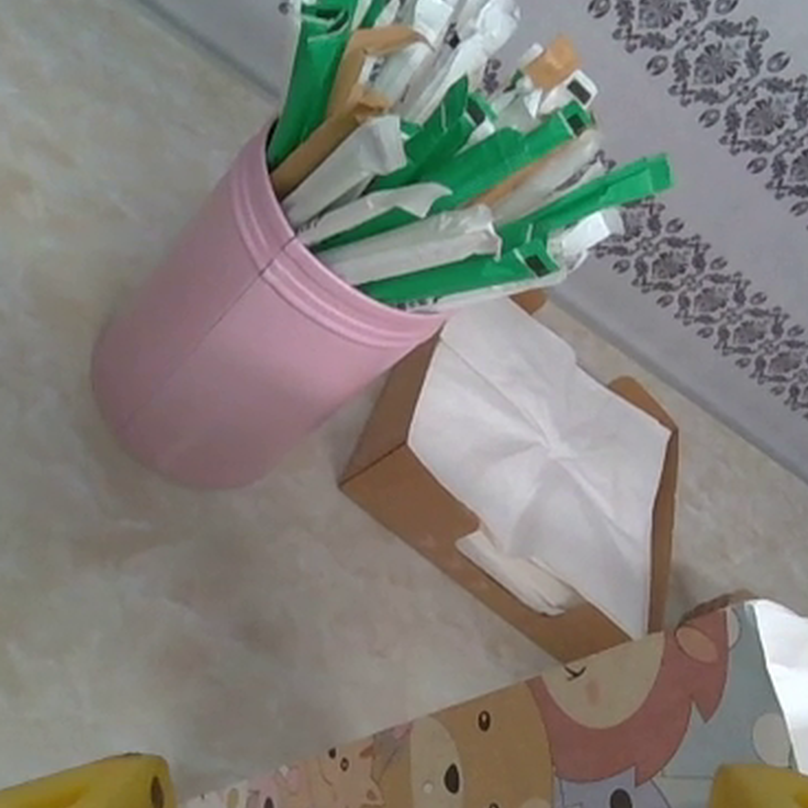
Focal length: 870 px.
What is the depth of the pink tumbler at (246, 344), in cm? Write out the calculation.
True size ≈ 9.4 cm
Opposite edges: (163, 261), (323, 421)
Size in the image = √((323 − 163)² + (421 − 261)²) = 226 px
Distance from the camera = focal length × true size / size in the image = 870 × 9.4 / 226 = 36.2 cm
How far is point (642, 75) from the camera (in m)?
0.598
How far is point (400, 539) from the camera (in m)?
0.492
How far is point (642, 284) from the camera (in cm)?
75.2
